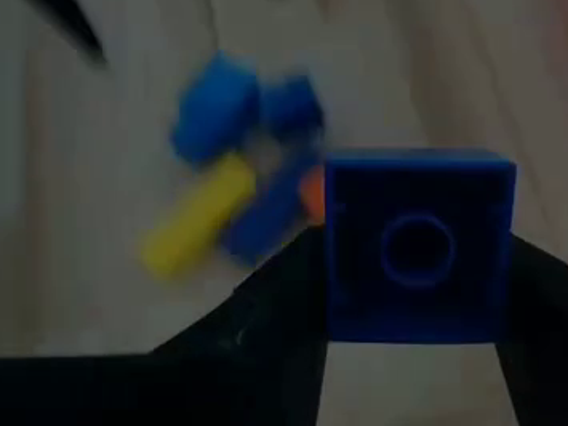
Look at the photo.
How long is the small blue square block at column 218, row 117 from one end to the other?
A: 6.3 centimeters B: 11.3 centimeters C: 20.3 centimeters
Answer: A
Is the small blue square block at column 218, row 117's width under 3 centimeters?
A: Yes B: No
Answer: B
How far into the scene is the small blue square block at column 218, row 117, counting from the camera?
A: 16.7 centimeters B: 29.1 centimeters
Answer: B
